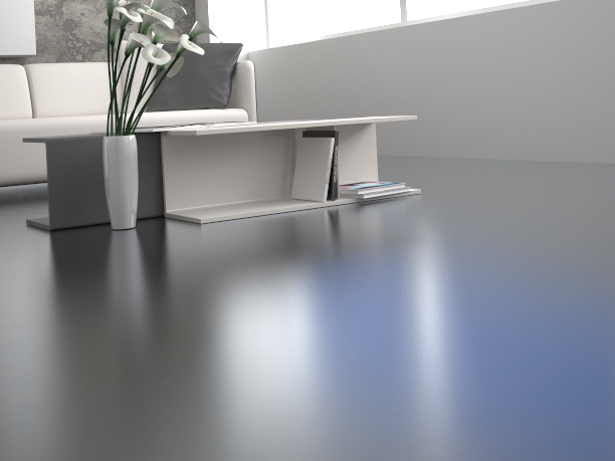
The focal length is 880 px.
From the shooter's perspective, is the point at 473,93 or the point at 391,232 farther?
the point at 473,93

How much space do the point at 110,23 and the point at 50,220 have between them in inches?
27.5

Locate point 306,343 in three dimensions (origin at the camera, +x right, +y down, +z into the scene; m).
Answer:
(0.00, 0.18, 1.48)

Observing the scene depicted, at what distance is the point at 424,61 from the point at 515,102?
87 centimetres

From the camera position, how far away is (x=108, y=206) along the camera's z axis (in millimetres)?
3031

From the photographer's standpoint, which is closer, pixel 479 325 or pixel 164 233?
pixel 479 325

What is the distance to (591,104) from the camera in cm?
446

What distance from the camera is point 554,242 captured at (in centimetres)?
225

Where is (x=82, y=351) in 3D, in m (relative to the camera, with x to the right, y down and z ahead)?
(-0.37, 0.19, 1.54)

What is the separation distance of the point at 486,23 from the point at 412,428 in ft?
14.2

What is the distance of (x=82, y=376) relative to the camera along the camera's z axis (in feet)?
4.57

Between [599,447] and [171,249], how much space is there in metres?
1.71

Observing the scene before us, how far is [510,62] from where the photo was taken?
4.92m

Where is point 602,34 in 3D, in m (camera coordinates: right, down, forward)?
(1.50, -0.98, 4.33)

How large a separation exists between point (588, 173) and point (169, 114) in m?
2.29

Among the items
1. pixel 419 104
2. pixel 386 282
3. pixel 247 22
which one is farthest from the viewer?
pixel 247 22

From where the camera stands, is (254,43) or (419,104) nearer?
(419,104)

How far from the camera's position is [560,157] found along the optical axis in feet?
15.4

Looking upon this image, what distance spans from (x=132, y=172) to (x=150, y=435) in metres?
1.97

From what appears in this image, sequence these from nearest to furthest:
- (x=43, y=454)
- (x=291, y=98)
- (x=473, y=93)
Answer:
(x=43, y=454) < (x=473, y=93) < (x=291, y=98)

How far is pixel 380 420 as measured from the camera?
1.12 meters

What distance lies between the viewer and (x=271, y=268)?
2.15 meters

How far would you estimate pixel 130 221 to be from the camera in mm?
3031
